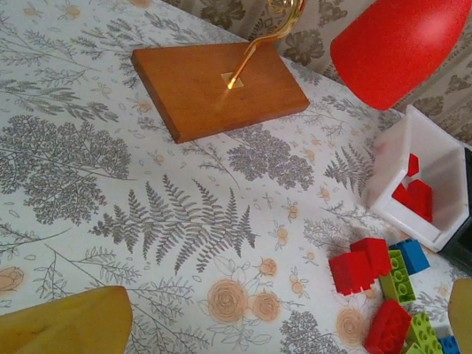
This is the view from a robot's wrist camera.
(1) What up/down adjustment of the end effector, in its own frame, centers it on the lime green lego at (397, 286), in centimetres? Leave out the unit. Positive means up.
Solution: -23.3
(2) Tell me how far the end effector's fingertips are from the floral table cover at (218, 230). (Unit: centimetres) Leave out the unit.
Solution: 27.3
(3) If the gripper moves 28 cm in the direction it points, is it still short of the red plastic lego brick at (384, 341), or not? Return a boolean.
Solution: false
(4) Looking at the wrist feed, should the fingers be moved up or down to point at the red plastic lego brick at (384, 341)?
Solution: down
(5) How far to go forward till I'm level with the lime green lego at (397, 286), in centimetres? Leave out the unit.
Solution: 24.7
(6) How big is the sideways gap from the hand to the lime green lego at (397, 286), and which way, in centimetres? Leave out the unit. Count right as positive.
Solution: 13.6
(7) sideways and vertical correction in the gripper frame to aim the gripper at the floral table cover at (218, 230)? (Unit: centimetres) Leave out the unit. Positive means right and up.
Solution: -6.9, -13.6
